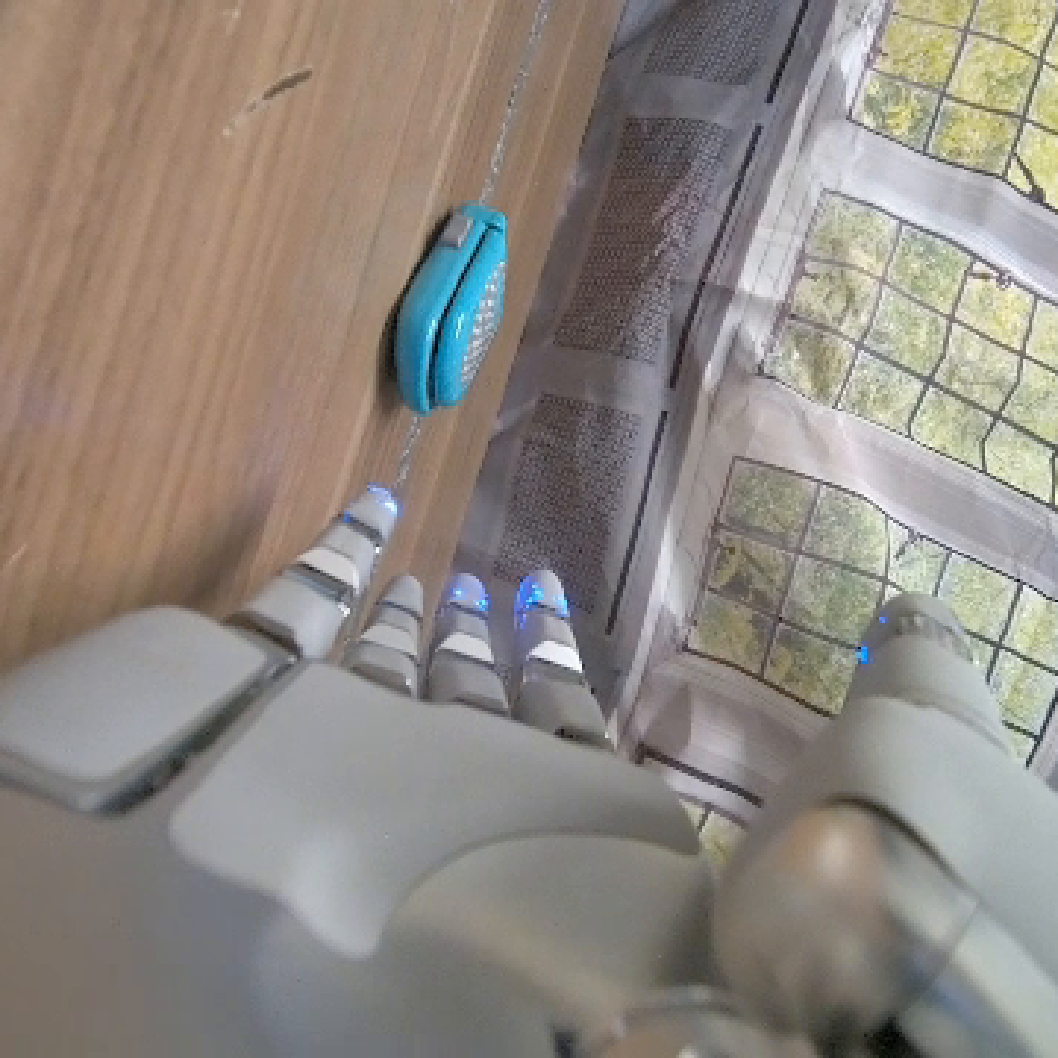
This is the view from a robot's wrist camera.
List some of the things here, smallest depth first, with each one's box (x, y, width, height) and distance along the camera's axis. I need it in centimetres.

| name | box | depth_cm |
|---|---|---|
| teal computer mouse | [394, 203, 114, 211] | 26.1 |
| grey perforated panel | [555, 118, 171, 246] | 57.5 |
| grey perforated panel | [494, 394, 147, 220] | 58.2 |

